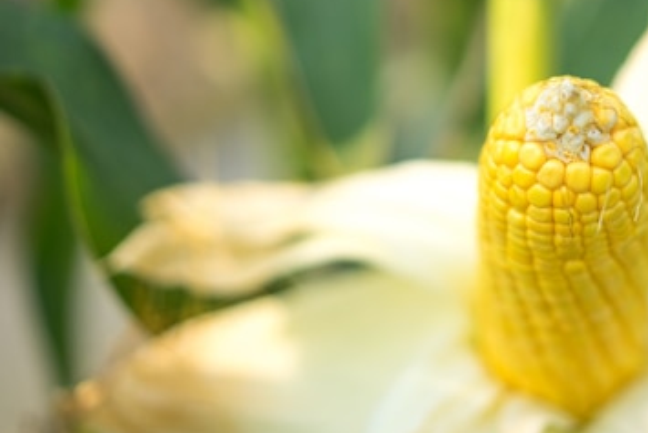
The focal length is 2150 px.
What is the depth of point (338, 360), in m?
0.694
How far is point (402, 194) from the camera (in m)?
0.696
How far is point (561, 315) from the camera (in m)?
0.651
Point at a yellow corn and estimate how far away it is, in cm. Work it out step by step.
Pixel: (566, 245)
Edge pixels: (566, 77), (566, 410)
Apparent span = 410 - 77 = 333 px
Actual span: about 9.7 cm
Depth = focal length * actual span / apparent span = 2150 * 9.7 / 333 = 62.6 cm
